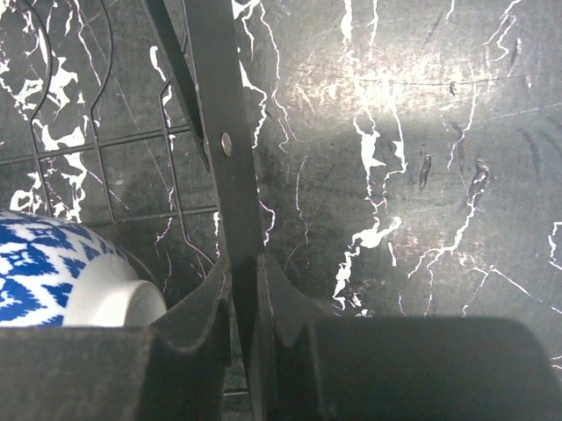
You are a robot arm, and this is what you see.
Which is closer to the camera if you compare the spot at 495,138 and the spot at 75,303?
Looks like the spot at 75,303.

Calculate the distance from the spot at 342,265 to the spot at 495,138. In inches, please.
approx 3.3 inches

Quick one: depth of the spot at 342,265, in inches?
It's 7.2 inches away.

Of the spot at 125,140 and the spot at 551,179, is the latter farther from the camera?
No

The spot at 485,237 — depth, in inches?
Estimated at 6.6 inches.

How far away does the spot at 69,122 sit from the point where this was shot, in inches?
7.7 inches.

